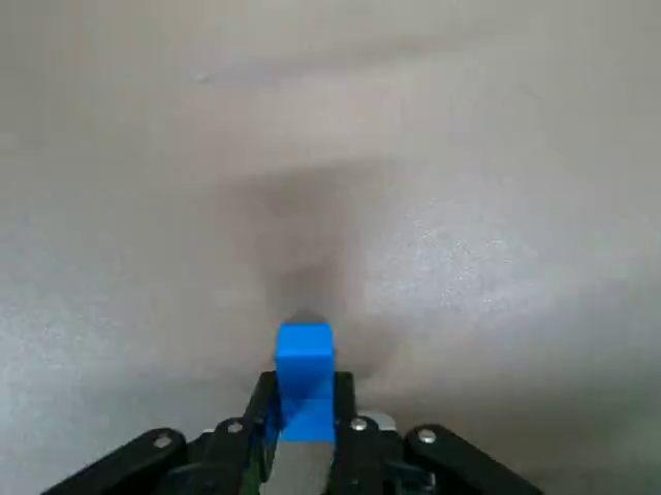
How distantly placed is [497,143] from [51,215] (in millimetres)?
152

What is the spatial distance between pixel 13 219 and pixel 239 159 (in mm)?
76

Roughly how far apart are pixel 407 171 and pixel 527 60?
0.173ft

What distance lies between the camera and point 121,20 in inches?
4.50

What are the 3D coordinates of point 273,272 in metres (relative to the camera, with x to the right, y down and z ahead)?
(-0.021, 0.009, 0.146)

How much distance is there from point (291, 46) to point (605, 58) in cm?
10.5

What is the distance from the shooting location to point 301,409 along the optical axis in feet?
0.472

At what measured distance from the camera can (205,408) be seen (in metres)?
0.161

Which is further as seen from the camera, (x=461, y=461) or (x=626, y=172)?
(x=626, y=172)

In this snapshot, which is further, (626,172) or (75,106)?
(626,172)

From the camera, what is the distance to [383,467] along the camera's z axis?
0.087 metres

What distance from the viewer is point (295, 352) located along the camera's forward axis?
0.453 ft

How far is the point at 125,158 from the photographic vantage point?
12.7cm

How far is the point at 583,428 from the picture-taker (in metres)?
0.187

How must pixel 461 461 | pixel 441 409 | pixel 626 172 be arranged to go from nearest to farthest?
pixel 461 461, pixel 626 172, pixel 441 409

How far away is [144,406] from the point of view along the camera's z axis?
0.158 m

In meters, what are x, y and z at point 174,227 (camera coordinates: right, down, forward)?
(-0.054, -0.007, 0.136)

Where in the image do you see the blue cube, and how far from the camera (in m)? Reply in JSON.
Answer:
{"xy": [307, 376], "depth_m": 0.140}
